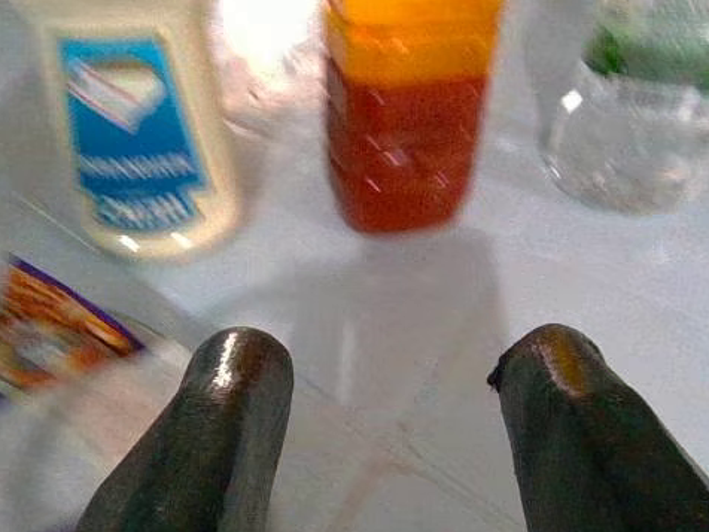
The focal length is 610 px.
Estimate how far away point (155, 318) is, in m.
0.20
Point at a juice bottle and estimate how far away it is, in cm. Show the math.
Position in the image: (410, 105)
Edge pixels: (325, 105), (484, 105)
Size in the image = 484 - 325 = 159 px
Physical size ≈ 5.7 cm
Depth = focal length * physical size / size in the image = 610 * 5.7 / 159 = 21.9 cm
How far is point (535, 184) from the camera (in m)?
0.26
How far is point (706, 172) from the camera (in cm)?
25.7
